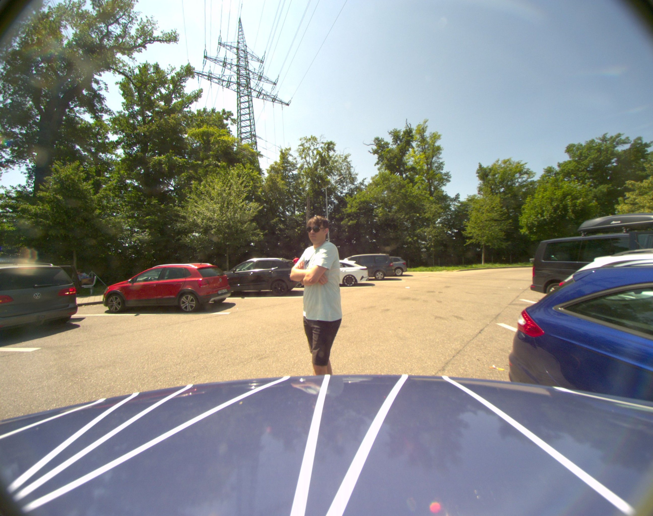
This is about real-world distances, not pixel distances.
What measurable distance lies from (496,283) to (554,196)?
20.5 m

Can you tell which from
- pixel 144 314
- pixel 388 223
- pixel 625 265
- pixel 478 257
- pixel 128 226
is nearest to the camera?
pixel 625 265

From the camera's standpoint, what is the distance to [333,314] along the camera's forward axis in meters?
2.06

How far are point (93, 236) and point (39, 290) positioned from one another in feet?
30.8

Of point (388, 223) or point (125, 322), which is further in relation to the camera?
point (388, 223)

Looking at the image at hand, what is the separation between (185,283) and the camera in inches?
271

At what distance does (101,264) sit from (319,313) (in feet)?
97.7

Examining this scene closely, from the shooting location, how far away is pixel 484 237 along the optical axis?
2689 centimetres

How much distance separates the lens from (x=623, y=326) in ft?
4.26

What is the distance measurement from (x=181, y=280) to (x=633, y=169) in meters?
74.5

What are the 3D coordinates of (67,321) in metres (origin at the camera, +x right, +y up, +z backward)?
(-6.42, -1.51, -5.67)

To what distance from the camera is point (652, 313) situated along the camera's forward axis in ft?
3.96

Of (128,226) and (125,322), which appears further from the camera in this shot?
(128,226)

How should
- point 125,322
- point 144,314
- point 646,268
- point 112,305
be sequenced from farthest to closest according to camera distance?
point 144,314 → point 112,305 → point 125,322 → point 646,268

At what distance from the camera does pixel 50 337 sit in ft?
17.6

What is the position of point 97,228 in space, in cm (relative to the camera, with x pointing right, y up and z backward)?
(-1224, 170, -1220)

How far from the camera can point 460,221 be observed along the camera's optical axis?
3465 centimetres

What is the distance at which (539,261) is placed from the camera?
6.97 meters

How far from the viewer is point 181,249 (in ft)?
67.8

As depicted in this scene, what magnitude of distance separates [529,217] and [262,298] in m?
30.9

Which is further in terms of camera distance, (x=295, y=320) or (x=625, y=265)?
(x=625, y=265)

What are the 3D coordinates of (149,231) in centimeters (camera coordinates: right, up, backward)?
(-1683, 269, -2161)

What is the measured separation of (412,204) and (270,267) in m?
23.3
